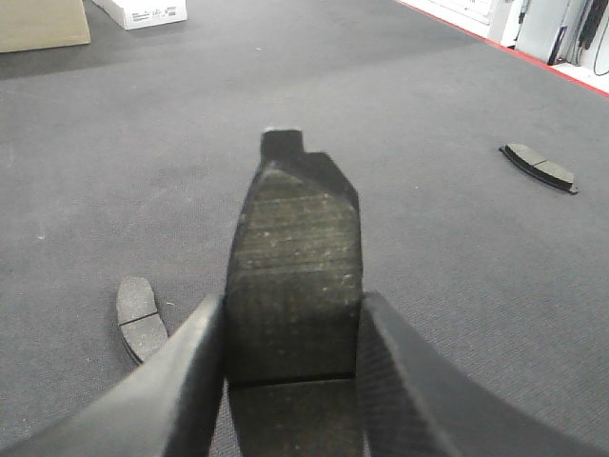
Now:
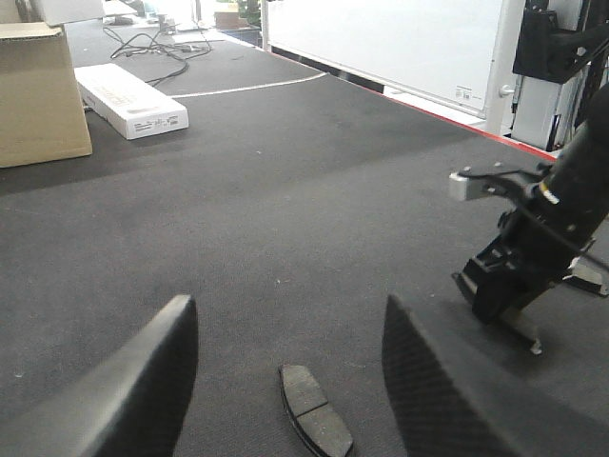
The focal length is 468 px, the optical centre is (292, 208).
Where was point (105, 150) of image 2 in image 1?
[103, 40]
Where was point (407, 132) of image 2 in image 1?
[409, 35]
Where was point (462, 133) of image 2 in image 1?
[464, 39]
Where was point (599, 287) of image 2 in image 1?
[570, 185]
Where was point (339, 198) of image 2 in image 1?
[336, 97]
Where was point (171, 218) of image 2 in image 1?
[173, 109]
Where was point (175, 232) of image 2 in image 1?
[177, 122]
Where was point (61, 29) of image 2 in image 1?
out of view
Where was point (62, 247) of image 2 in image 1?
[69, 130]
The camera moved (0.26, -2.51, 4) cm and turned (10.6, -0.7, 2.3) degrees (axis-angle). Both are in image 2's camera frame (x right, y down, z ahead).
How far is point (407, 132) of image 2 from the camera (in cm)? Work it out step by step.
Same point in image 1: (409, 35)
Lens distortion: small
Corrected for the turn = (409, 35) rotated by (-10.6, 0.7, -2.3) degrees = (404, 123)
Disparity in y = 123 − 132 = -9 px, too small to triangulate
Depth by eye ≈ 102.6 cm
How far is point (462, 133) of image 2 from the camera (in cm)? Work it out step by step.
Same point in image 1: (464, 39)
Lens distortion: small
Corrected for the turn = (464, 39) rotated by (-10.6, 0.7, -2.3) degrees = (457, 125)
Disparity in y = 125 − 133 = -8 px, too small to triangulate
Depth by eye ≈ 101.5 cm
